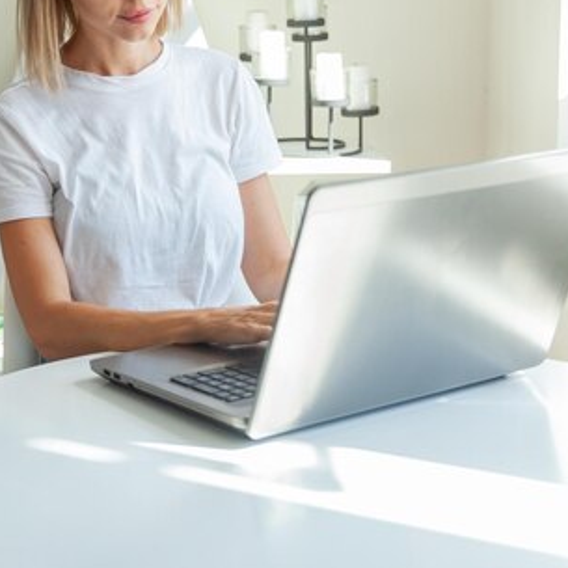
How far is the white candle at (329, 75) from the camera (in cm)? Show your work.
Edge pixels: (329, 52), (329, 105)
Real size ≈ 10.2 cm
Size in the image = 105 - 52 = 53 px
Focal length ≈ 1470 px
Depth = focal length · real size / size in the image = 1470 · 10.2 / 53 = 282.9 cm
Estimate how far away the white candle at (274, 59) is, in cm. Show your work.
Edge pixels: (272, 28), (271, 82)
Real size ≈ 10.4 cm
Size in the image = √((272 - 271)² + (82 - 28)²) = 54 px
Depth = focal length · real size / size in the image = 1470 · 10.4 / 54 = 283.1 cm
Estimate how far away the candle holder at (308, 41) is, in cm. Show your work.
Edge pixels: (305, 20), (312, 150)
Real size ≈ 25.7 cm
Size in the image = √((312 - 305)² + (150 - 20)²) = 130 px
Depth = focal length · real size / size in the image = 1470 · 25.7 / 130 = 290.6 cm
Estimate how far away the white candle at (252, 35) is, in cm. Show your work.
Edge pixels: (260, 10), (248, 55)
Real size ≈ 9.3 cm
Size in the image = √((260 - 248)² + (55 - 10)²) = 47 px
Depth = focal length · real size / size in the image = 1470 · 9.3 / 47 = 290.9 cm
